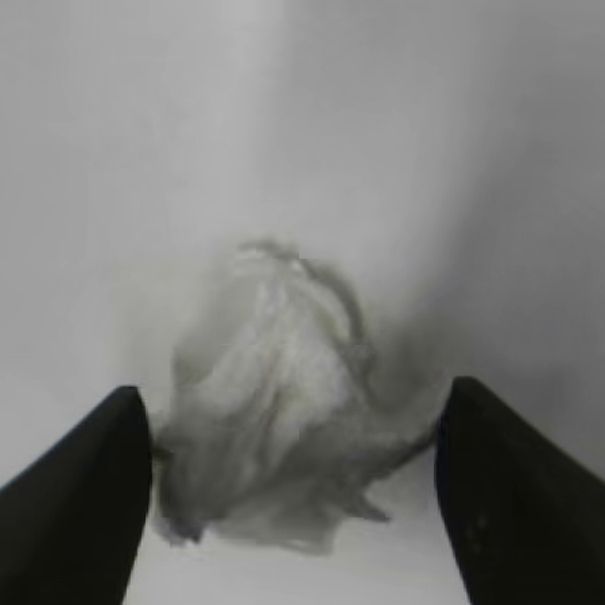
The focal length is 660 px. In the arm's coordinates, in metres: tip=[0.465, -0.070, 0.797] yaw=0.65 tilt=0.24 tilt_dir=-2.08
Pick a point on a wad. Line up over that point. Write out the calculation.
Wad: at (279, 406)
Spot straight below the gripper: (295, 437)
Error right in the picture ≈ -0.004 m
Error up in the picture ≈ 0.005 m
Picture right, in the arm's axes = (cos(yaw), sin(yaw)) = (cos(0.65), sin(0.65)) = (0.796, 0.605)
Picture up, in the arm's axes = (-sin(yaw), cos(yaw)) = (-0.605, 0.796)
Move = error right × picture right + error up × picture up = -0.004 × (0.796, 0.605) + 0.005 × (-0.605, 0.796) = (-0.006, 0.002) m
Target = tip + move = (0.465, -0.070) + (-0.006, 0.002) = (0.459, -0.068) m
Length of the move = √((-0.006)² + 0.002²) = 0.006 m
Lined up before moving (within 0.02 m)? 0.006 < 0.02, so yes
